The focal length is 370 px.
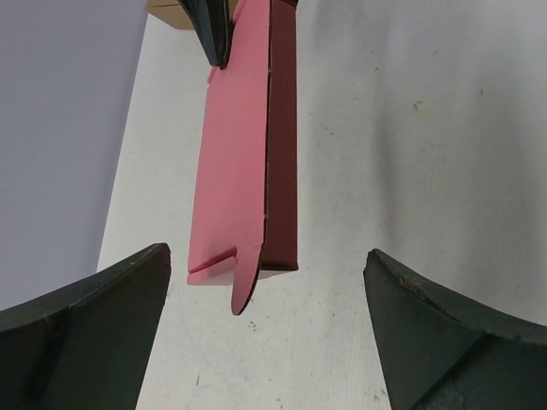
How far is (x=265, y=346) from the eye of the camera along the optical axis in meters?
0.366

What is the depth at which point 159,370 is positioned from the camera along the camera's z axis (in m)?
0.483

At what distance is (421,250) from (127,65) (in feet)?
2.371

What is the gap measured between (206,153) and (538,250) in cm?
21.4

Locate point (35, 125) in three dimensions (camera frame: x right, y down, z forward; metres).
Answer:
(-0.418, -0.139, 0.653)

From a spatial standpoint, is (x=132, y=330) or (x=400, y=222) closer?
(x=132, y=330)

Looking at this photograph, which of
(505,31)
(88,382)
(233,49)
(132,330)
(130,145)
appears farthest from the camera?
(130,145)

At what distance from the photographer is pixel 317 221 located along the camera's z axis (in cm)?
35.4

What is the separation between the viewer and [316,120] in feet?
1.257

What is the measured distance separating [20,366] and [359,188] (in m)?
0.293

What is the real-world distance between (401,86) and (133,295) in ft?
0.949

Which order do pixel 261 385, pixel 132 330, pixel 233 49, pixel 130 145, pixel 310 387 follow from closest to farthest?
pixel 132 330 < pixel 233 49 < pixel 310 387 < pixel 261 385 < pixel 130 145

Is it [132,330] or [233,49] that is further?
[233,49]

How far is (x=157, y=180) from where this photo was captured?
0.598 m

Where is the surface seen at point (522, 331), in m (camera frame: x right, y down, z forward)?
(0.047, 0.024, 0.069)

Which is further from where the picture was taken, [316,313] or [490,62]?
[316,313]

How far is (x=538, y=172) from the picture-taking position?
236 millimetres

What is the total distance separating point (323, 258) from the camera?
34.0 cm

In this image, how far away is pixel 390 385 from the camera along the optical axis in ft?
0.371

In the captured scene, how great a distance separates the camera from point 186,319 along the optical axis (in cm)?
46.7

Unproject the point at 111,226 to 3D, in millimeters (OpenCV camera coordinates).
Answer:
(-299, 40, 686)

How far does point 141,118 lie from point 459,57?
1.847 feet

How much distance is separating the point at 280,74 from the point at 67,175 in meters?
0.664
